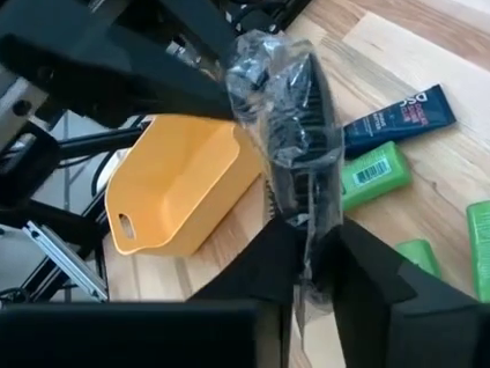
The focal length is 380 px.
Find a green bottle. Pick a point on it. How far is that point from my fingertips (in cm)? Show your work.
Where the fingertips would meet: at (313, 228), depth ~ 10.9 cm
Green bottle: at (379, 173), depth ~ 30.2 cm
Ahead = object depth - fingertip depth = 30.2 - 10.9 = 19.3 cm
Right of the fingertips ~ 7.2 cm
Down from the fingertips ~ -1.2 cm
Straight-line distance = sqrt(ahead**2 + right**2 + down**2) = sqrt(19.3**2 + 7.2**2 + (-1.2)**2) = 20.6 cm
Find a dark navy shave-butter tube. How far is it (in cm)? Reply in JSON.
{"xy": [420, 113], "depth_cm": 31.7}
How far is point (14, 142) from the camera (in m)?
0.151
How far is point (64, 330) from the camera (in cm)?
3.7
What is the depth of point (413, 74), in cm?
35.3
